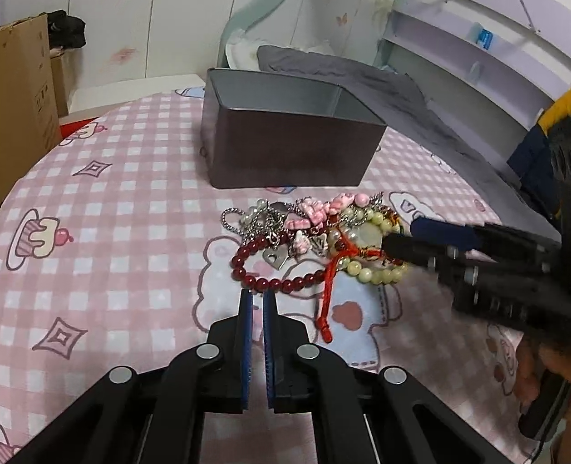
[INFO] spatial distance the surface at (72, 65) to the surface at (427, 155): 1335 mm
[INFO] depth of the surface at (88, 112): 807 mm
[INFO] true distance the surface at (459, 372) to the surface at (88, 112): 1221 mm
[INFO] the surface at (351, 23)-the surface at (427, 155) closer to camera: the surface at (427, 155)
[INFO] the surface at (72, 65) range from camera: 783 mm
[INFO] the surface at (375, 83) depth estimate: 1269 mm
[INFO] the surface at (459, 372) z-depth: 149 mm
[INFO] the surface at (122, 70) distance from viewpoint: 995 mm
